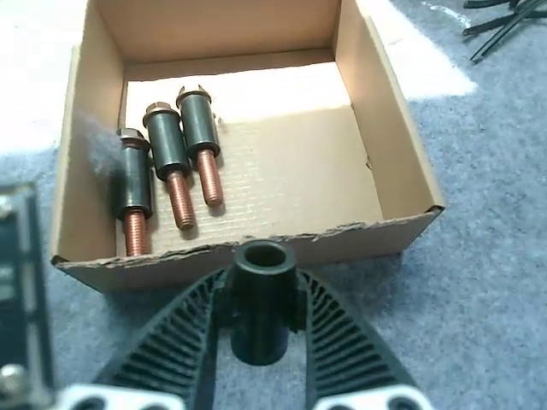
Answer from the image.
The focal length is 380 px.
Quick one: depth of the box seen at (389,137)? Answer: Estimated at 7.6 inches.
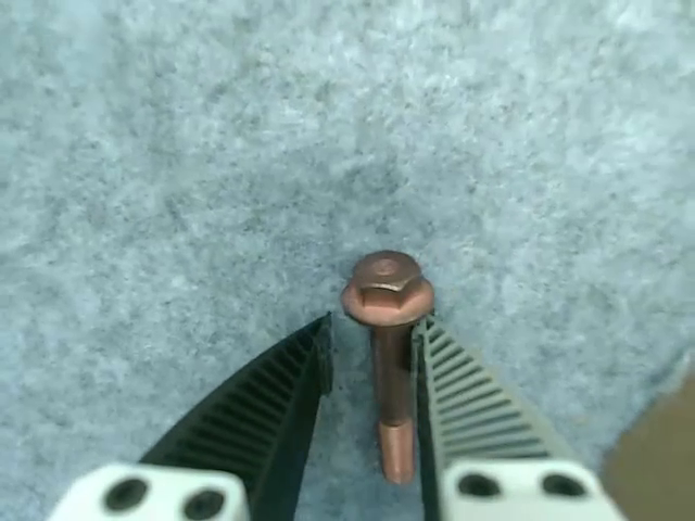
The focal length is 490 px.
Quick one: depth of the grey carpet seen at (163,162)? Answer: Estimated at 4.2 inches.
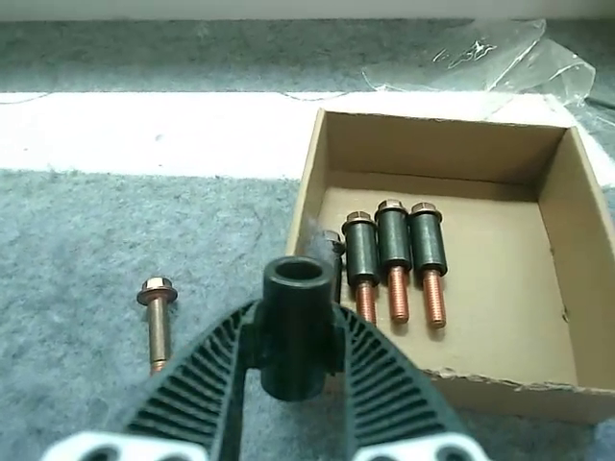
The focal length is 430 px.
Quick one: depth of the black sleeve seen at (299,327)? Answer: Estimated at 4.1 inches.
